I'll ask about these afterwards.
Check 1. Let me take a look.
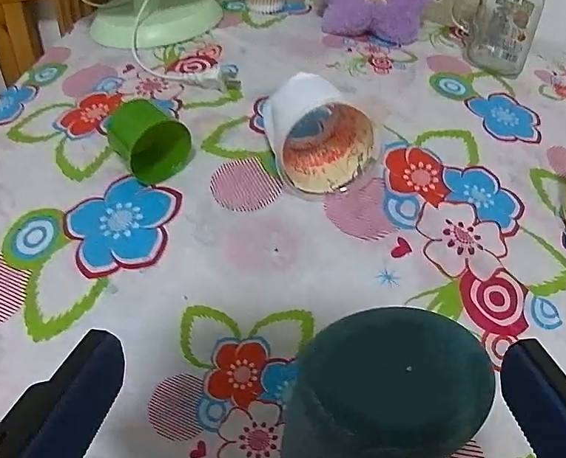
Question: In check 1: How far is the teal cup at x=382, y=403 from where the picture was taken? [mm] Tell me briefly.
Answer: Looks like 123 mm.

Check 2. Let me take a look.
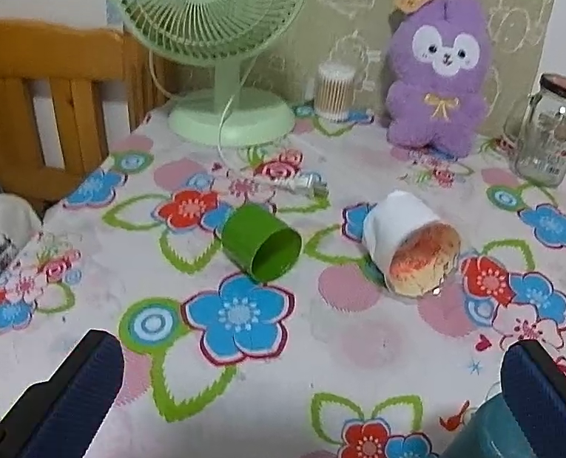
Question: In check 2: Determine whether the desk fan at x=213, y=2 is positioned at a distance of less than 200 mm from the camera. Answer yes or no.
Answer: no

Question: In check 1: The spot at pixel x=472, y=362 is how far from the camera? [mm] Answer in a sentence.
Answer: The camera is 132 mm from the spot at pixel x=472, y=362.

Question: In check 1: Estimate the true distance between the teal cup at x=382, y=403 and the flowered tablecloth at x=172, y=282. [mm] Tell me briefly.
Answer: 182 mm or so.

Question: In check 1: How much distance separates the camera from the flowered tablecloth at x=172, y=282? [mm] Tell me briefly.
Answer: About 276 mm.

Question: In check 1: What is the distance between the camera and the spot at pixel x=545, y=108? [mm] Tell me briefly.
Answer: Maybe 435 mm.

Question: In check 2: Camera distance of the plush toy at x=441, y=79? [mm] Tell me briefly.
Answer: 534 mm from the camera.

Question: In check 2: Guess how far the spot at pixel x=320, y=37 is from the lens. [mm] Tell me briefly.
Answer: Roughly 628 mm from the viewpoint.

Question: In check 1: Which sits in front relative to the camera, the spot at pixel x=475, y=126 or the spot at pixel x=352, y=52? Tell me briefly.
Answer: Looks like the spot at pixel x=475, y=126.

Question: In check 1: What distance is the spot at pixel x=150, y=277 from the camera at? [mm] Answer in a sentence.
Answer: It's roughly 278 mm from the lens.

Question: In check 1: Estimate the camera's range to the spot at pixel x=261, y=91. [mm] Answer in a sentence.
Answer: It's 423 mm away.

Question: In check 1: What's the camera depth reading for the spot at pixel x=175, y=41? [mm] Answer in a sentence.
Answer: The camera is 492 mm from the spot at pixel x=175, y=41.

